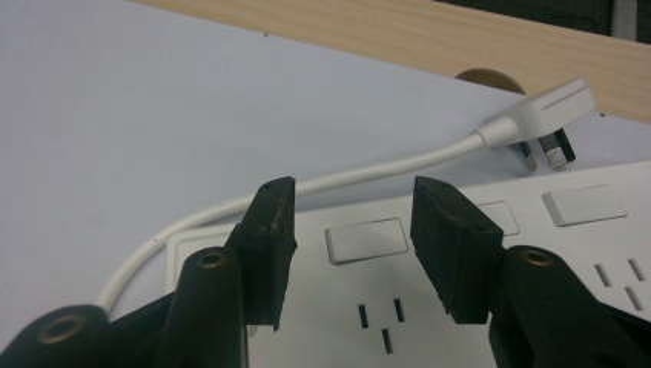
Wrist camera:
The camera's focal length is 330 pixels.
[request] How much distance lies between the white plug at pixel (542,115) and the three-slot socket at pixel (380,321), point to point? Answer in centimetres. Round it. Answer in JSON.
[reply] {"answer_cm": 11}
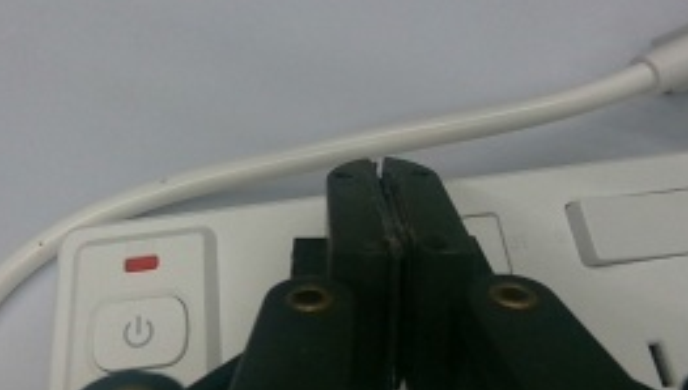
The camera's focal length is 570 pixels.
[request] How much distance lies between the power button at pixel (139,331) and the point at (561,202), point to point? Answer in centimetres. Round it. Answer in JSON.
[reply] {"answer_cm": 9}
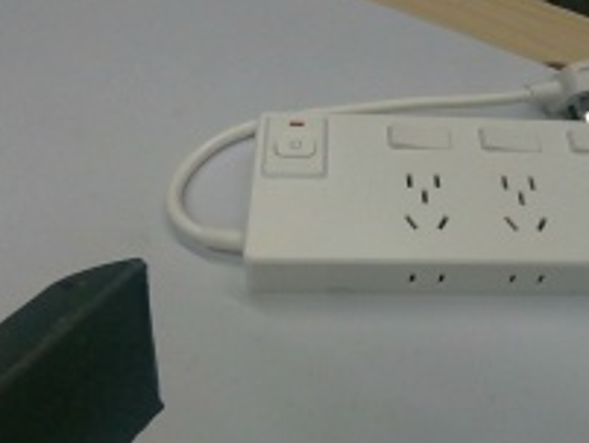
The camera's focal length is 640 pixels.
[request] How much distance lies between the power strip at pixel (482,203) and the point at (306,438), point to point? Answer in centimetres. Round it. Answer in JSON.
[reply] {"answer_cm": 12}
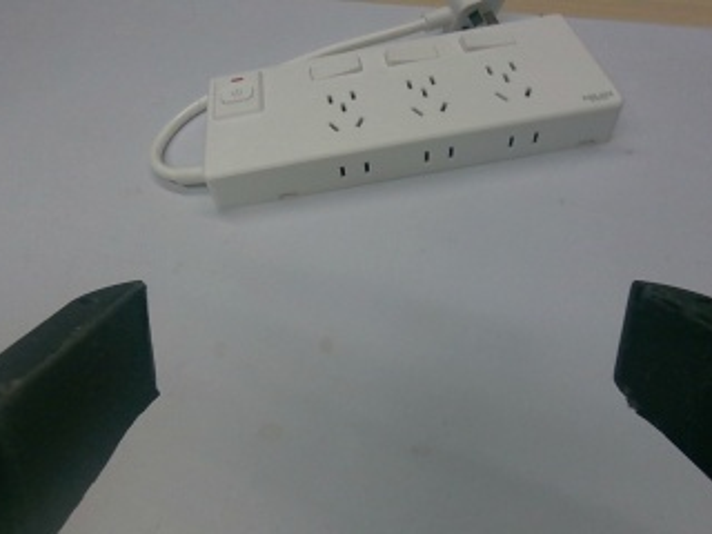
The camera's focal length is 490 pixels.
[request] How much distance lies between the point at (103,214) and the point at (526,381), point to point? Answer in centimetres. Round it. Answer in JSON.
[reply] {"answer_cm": 23}
